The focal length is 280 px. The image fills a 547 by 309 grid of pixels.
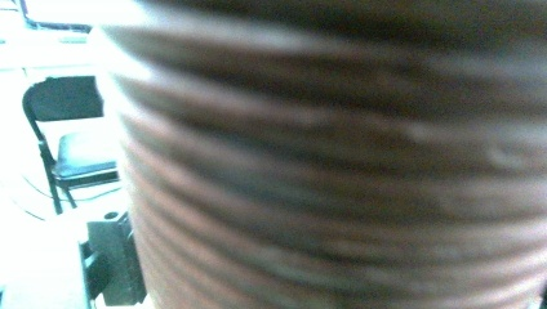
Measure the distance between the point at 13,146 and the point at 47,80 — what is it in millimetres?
634

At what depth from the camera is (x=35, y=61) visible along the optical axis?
118.3cm

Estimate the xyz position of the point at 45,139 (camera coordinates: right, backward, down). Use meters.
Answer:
(-0.776, -0.946, -0.052)

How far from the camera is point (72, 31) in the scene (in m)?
1.539

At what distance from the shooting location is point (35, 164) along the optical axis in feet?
4.197

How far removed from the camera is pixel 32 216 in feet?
4.090

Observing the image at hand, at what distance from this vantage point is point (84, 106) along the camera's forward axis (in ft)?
2.976

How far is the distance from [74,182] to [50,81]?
35.9 centimetres

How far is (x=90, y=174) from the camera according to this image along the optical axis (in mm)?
994

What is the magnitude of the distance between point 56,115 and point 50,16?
3.060ft

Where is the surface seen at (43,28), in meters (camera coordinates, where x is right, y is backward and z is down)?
(-1.191, -1.437, -0.652)

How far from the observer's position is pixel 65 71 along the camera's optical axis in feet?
4.215

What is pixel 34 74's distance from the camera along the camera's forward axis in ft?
3.897

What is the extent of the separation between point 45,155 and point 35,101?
0.217 m

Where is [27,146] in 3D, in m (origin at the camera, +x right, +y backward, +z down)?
(-1.097, -1.238, -0.039)

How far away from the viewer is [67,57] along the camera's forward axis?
1.275 meters
